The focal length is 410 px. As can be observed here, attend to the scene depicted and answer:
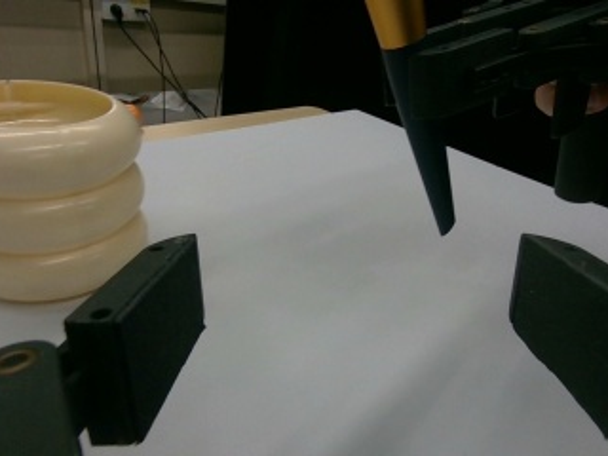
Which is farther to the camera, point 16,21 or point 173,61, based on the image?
point 173,61

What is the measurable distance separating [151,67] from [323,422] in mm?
1696

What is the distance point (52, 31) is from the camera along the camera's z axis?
1367 millimetres

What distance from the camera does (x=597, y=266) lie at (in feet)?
0.254

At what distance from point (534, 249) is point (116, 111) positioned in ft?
0.712

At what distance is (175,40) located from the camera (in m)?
1.619

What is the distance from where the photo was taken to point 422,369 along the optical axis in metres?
0.234

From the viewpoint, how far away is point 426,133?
0.165 m

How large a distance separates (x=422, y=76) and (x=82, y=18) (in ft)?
5.280

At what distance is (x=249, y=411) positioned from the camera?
19.8 centimetres

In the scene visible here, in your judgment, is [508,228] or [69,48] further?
[69,48]

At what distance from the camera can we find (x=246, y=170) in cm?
42.7

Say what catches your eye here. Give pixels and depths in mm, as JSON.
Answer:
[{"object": "cup", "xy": [27, 190], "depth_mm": 197}]

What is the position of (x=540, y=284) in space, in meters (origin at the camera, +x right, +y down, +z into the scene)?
(0.052, 0.012, 0.088)

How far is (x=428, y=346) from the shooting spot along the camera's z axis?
25.1cm

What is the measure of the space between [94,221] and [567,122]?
233 mm

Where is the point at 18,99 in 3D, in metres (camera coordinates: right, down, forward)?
(-0.170, -0.077, 0.253)

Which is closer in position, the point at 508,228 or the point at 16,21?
the point at 508,228
